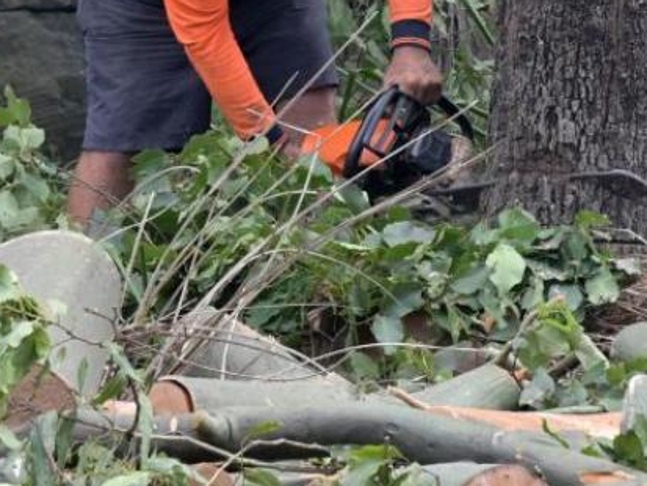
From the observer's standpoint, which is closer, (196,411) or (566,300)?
(196,411)

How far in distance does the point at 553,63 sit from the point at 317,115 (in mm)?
2175

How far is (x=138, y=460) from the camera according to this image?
310 inches

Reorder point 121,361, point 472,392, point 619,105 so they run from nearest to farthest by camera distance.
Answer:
point 121,361
point 472,392
point 619,105

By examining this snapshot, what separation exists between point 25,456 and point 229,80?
4866 millimetres

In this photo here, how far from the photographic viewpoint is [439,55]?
1521 cm

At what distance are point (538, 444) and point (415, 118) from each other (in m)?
4.33

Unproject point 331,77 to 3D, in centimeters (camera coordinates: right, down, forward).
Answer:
(2, -49, 1340)

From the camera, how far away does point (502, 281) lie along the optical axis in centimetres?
1029

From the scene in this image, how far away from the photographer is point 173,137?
13547 millimetres

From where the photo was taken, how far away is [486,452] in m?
8.23

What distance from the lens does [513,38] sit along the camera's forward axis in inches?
450

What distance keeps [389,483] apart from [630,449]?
47 cm

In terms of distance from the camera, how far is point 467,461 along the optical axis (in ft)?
27.0

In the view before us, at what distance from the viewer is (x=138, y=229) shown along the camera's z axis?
406 inches

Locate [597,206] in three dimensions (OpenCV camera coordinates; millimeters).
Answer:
(688, -92, 11246)

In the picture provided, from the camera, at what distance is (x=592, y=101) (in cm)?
1119

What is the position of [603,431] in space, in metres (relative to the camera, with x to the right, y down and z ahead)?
(0.54, 0.36, 8.67)

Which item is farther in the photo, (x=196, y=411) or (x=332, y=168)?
(x=332, y=168)

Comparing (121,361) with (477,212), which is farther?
(477,212)

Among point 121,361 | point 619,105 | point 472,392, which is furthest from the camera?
point 619,105

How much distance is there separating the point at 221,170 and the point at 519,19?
0.90 m

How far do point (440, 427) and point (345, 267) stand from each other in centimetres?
210
